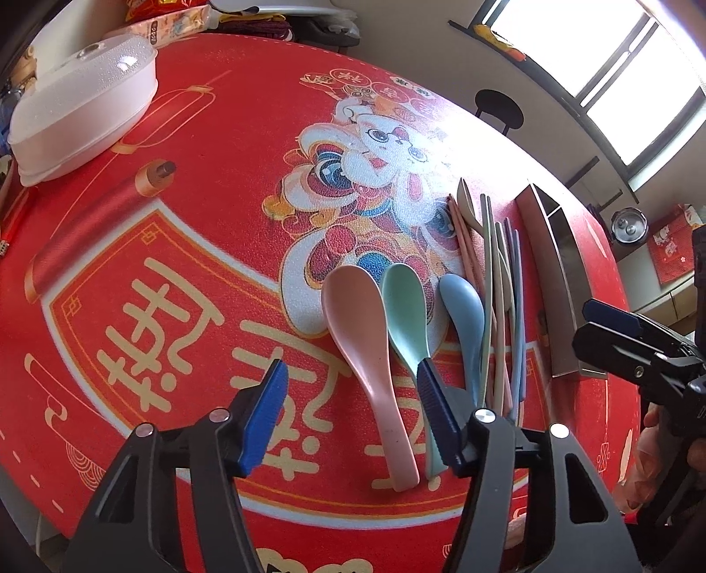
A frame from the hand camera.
Between the steel slotted tray at (552,273) and pixel (308,242), the one lying at greater depth is the steel slotted tray at (552,273).
From the look of it, pixel (429,462) is six inches from the camera.
From pixel (477,398) to the steel slotted tray at (552,273) it is eight inches.
Along the camera's viewing axis, pixel (477,398) is seven inches out.
In camera coordinates, pixel (173,329) has a depth of five inches.
Ranking pixel (426,485) and pixel (456,194) by depth, the farther comes out as pixel (456,194).
The segment joining pixel (173,329) and pixel (456,194) has a length of twelve inches.
The Euclidean distance from pixel (308,242) to pixel (426,485) measures eight inches.
